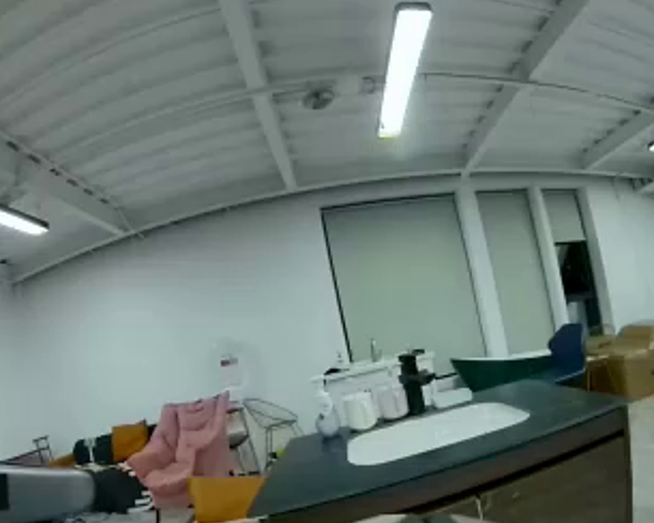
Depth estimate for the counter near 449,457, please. 0.47 meters
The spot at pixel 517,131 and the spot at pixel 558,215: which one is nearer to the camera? The spot at pixel 517,131
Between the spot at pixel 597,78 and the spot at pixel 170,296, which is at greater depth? The spot at pixel 170,296
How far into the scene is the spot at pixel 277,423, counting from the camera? 2.89 meters
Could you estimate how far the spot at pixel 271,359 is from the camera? 3.31 meters
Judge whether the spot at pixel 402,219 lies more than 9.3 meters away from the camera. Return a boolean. False
